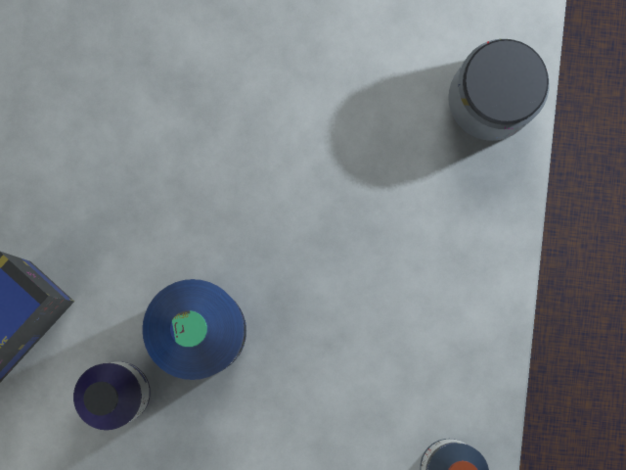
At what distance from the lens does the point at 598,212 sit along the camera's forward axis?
265.9 cm

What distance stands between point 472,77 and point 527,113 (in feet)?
0.203

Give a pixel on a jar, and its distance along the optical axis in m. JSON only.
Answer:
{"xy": [499, 89], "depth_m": 1.687}

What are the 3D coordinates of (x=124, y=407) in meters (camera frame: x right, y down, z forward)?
(-0.172, 0.158, 1.623)

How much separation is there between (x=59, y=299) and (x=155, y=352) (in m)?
0.162

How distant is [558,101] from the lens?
266.8cm

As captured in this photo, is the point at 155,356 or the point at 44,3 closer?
the point at 155,356

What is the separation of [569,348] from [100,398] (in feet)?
3.955

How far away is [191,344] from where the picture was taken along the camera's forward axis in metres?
1.477

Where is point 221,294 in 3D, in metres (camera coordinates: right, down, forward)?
(-0.080, 0.052, 1.551)

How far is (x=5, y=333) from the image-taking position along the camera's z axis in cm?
157.4

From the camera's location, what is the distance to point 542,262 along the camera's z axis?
265.3 centimetres

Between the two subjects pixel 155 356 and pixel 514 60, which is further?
pixel 514 60

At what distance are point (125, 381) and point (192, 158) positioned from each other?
0.275 metres

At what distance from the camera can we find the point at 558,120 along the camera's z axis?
104.98 inches

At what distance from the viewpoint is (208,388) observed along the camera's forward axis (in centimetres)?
178.5

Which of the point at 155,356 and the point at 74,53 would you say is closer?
the point at 155,356

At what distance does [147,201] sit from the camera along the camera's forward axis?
179.5 centimetres
